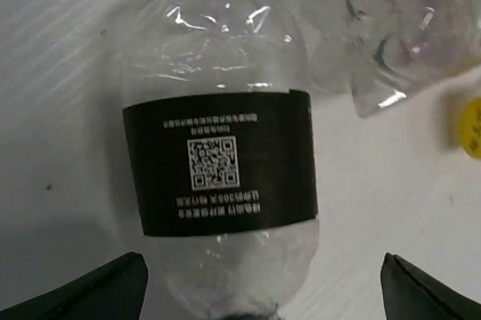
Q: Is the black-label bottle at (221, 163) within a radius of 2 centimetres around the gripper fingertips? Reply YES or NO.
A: NO.
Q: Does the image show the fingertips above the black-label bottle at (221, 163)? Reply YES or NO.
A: NO.
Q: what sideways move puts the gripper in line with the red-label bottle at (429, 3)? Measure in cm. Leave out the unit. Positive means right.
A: 5.6
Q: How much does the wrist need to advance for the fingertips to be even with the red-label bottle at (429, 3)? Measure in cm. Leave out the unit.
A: 6.7
